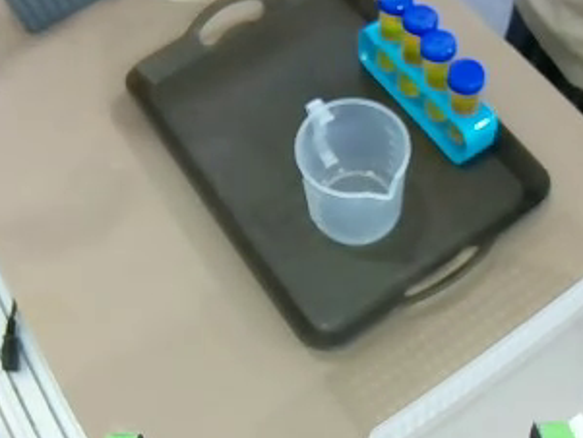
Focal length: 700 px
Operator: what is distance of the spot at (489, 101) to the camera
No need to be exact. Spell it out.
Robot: Twenty-eight inches
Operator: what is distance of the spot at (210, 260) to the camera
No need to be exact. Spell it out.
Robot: Twenty-seven inches
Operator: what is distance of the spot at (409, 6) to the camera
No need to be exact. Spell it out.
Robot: Twenty-five inches
